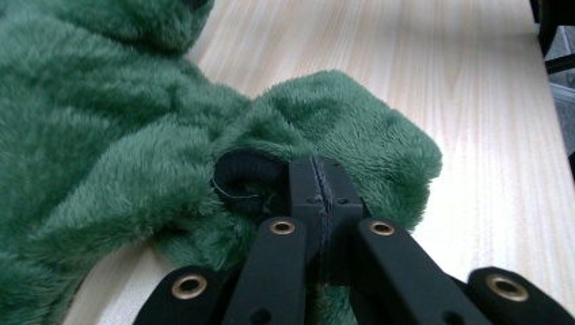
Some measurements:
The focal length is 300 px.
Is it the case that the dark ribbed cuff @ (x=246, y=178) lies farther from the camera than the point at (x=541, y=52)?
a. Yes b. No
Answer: b
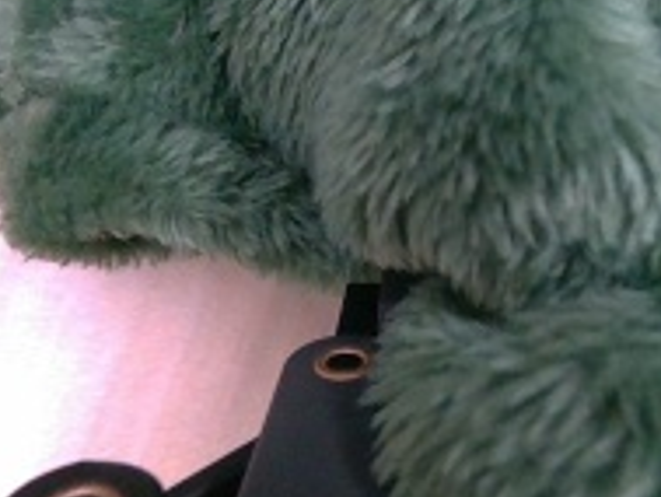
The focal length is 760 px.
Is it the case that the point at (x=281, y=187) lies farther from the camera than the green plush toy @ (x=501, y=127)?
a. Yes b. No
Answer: a
